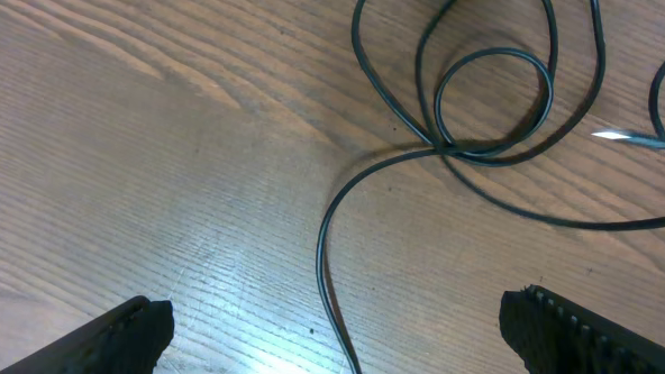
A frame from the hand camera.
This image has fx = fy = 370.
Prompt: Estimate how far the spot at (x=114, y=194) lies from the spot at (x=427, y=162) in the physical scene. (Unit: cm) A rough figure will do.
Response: 23 centimetres.

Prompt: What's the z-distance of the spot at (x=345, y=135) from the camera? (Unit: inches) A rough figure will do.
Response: 10 inches.

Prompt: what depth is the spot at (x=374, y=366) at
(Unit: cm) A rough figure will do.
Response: 27 centimetres.

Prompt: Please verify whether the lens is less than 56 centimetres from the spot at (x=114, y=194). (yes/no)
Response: Yes.

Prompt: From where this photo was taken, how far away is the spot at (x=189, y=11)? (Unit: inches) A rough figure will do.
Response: 10 inches.

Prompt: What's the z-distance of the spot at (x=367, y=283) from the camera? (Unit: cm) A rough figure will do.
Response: 27 centimetres.

